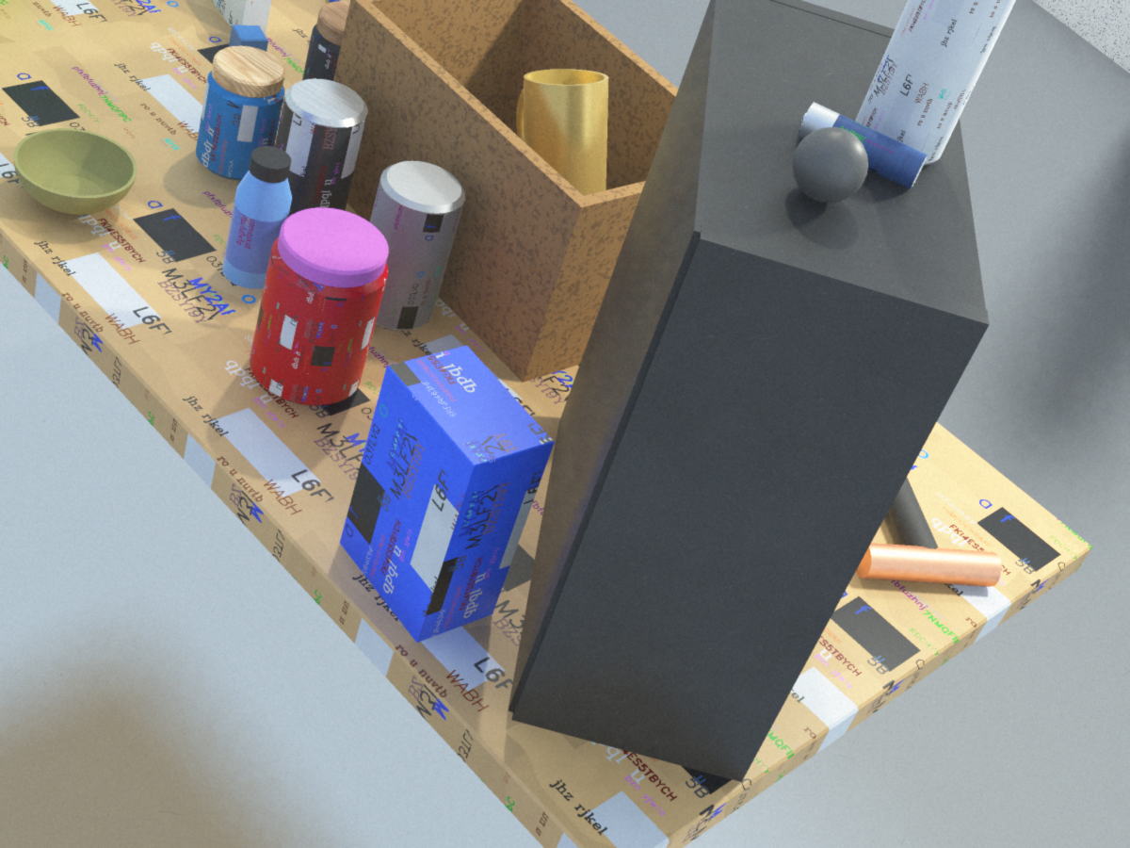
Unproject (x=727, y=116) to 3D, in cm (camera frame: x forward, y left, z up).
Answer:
(98.5, -9.1, 17.3)

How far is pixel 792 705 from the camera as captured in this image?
119.7cm

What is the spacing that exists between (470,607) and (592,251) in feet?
1.022

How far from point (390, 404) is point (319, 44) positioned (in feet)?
1.625

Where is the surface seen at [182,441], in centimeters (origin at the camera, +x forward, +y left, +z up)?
(124.9, 27.3, -1.2)

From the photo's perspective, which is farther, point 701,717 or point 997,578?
point 997,578

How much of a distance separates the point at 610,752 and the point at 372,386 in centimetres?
36.0

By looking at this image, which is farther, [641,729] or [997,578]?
[997,578]

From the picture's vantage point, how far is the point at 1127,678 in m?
2.305

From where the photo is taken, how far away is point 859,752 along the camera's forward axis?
207.6 cm

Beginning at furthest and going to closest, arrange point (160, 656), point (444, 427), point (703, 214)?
point (160, 656), point (444, 427), point (703, 214)

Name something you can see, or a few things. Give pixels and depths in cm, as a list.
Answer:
- jar (239,109): 142.9 cm

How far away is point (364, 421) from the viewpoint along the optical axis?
4.252ft

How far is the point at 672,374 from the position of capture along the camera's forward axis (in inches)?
36.81

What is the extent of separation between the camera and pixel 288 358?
125.9 cm

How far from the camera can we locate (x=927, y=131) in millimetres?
979

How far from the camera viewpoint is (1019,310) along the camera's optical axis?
2931 millimetres

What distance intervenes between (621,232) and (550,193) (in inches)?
2.70
